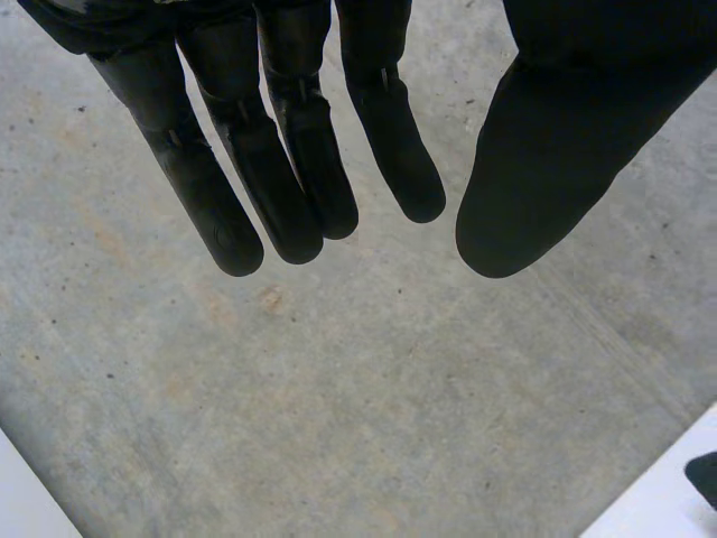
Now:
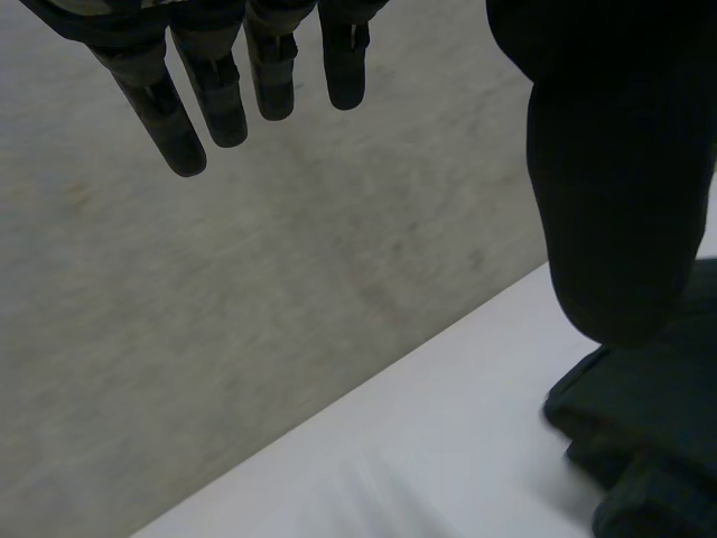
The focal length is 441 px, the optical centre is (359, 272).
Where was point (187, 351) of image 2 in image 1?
[424, 450]
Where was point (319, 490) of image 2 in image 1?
out of view
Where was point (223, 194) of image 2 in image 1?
[418, 253]
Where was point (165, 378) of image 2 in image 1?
[407, 487]
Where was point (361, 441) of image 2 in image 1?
out of view
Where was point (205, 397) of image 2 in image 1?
[459, 504]
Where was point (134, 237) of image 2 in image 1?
[336, 327]
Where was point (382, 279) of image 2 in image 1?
[645, 306]
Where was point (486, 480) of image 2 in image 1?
out of view
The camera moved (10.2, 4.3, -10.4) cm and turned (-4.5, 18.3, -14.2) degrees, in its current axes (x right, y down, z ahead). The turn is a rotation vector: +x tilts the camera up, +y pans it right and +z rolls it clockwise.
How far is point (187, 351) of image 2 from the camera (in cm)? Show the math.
Same point in image 1: (424, 450)
Lens distortion: small
Without the rotation = (424, 450) rotated by (4.5, -18.3, 14.2) degrees = (242, 407)
Shift in y = 407 − 351 = 56 px
Pixels from centre = 407 − 272 = 135 px
Depth = (focal length × move down − pixels from centre × move ahead) ÷ shift = (441 × 4.3 − 135 × (-10.4)) ÷ 56 = (1896.3 − (-1404)) ÷ 56 = 3300.3 ÷ 56 = 58.9 cm
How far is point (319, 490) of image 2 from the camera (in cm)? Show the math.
Same point in image 1: out of view, so can't triangulate
Estimated depth ≈ 46.4 cm
